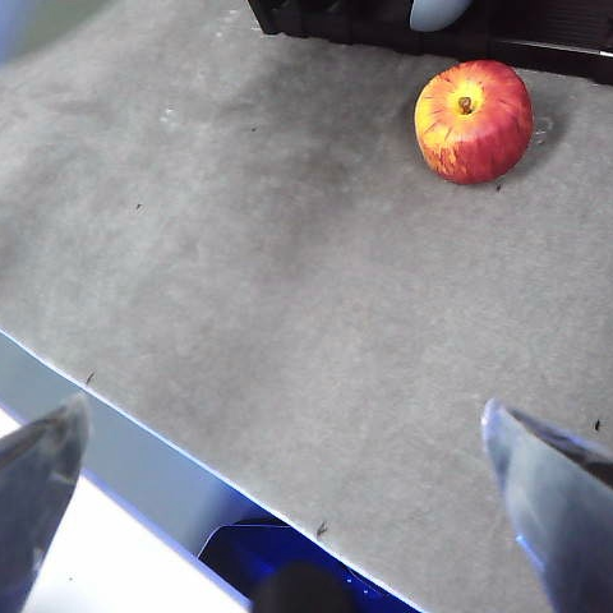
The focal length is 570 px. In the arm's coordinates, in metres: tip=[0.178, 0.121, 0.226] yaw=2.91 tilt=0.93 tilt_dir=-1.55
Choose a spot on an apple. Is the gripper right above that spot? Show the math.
Apple: at (475, 109)
Going straight down, the gripper lands at: (418, 543)
Gap right in the image ~ 0.068 m
Gap up in the image ~ 0.230 m
Image right, in the arm's axes = (cos(yaw), sin(yaw)) = (cos(2.91), sin(2.91)) = (-0.973, 0.230)
Image up, in the arm's axes = (-sin(yaw), cos(yaw)) = (-0.230, -0.973)
Move = gap right * image right + gap up * image up = 0.068 * (-0.973, 0.230) + 0.230 * (-0.230, -0.973) = (-0.119, -0.208) m
Goal = tip + move = (0.178, 0.121) + (-0.119, -0.208) = (0.059, -0.087) m
Distance to move = sqrt((-0.119)**2 + (-0.208)**2) = 0.240 m
Lined up (within 0.02 m)? 0.240 >= 0.02, so no
